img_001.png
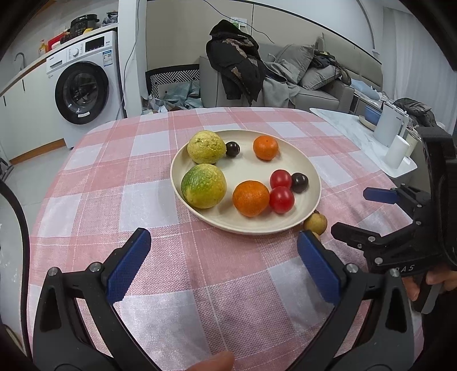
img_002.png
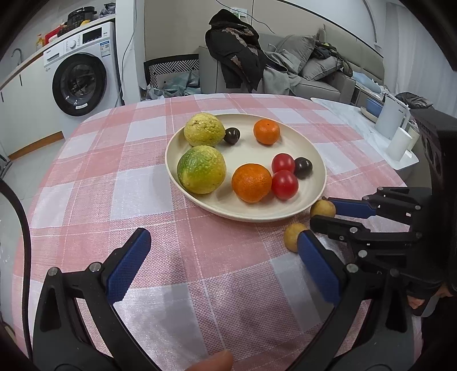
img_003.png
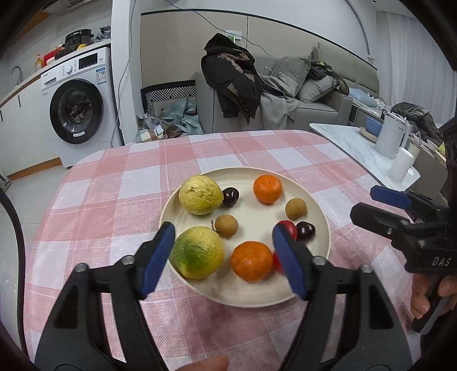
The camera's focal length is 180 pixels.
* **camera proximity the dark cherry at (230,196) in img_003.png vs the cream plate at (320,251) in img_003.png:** cream plate
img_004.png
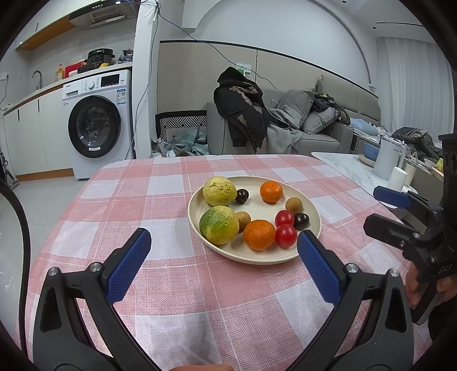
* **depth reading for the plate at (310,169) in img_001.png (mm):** 232
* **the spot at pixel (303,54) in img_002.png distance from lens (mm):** 1091
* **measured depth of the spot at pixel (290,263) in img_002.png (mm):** 135
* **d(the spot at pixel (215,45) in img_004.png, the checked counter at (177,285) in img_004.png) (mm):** 1928
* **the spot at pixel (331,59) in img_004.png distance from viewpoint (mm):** 1683
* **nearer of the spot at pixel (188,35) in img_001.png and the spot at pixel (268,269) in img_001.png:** spot at pixel (268,269) in img_001.png
